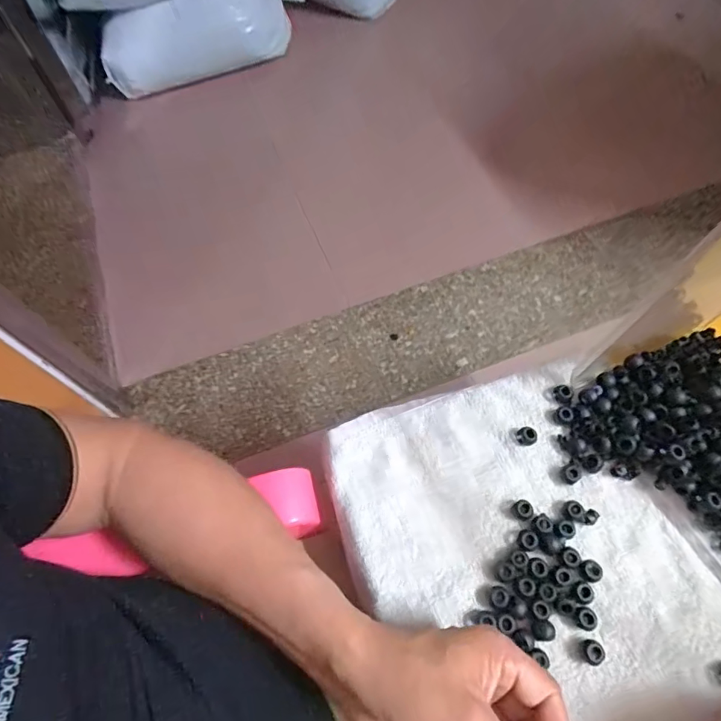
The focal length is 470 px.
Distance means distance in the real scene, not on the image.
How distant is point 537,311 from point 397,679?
3.031 feet

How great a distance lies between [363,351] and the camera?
1.01 m

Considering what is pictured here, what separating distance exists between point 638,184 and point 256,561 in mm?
1237

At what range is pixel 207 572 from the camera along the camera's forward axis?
31.4 cm

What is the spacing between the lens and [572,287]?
3.523 feet

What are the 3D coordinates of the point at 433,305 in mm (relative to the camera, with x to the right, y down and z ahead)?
(163, -124, 1063)

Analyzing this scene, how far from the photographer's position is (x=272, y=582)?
29.8 cm

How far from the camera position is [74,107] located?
124.1cm

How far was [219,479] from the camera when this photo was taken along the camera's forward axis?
343mm

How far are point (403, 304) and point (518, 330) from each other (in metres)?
0.26

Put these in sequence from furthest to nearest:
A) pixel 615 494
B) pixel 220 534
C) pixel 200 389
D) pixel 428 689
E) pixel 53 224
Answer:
1. pixel 53 224
2. pixel 200 389
3. pixel 615 494
4. pixel 220 534
5. pixel 428 689

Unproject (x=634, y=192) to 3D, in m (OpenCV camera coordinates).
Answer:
(0.660, -0.404, 1.143)

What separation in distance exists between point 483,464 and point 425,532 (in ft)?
0.24

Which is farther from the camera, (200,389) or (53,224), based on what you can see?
(53,224)

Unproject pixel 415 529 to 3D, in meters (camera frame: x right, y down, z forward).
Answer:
(0.043, 0.132, 0.371)

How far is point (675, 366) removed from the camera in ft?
1.31

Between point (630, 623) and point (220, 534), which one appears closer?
point (220, 534)

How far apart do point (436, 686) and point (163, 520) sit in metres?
0.20

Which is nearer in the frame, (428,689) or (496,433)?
(428,689)

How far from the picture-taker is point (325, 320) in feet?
3.42

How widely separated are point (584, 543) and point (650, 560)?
0.163 ft

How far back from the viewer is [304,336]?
1039mm

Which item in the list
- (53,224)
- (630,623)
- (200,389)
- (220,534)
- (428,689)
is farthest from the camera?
(53,224)
